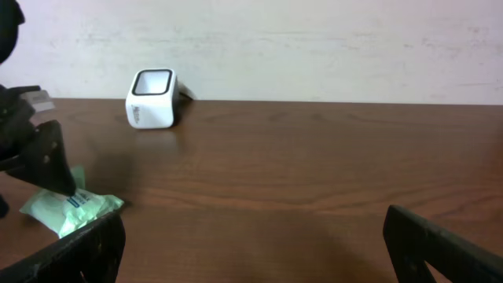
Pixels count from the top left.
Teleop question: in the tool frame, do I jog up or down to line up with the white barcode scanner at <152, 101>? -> Down.
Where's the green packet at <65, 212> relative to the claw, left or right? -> Left.
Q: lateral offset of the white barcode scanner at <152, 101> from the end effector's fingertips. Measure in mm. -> 180 mm to the left.
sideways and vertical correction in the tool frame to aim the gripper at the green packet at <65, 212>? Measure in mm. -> 211 mm to the left and 124 mm down.
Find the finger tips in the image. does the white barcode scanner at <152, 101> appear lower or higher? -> Higher.
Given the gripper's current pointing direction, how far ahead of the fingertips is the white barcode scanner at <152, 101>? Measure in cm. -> 38.4 cm.
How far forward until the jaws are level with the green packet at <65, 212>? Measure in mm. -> 155 mm.
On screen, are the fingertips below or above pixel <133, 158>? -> Below.
